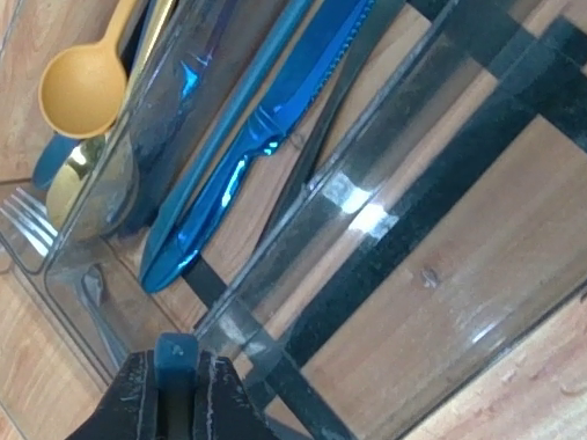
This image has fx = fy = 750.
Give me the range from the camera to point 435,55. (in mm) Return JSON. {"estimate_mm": 287}
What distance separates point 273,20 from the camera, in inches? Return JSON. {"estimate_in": 12.6}
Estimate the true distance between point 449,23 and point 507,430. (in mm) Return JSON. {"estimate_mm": 151}
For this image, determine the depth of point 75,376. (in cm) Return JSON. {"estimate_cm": 42.2}
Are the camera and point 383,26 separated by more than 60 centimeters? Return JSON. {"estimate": false}
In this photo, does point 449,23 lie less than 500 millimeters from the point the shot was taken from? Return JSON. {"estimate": true}
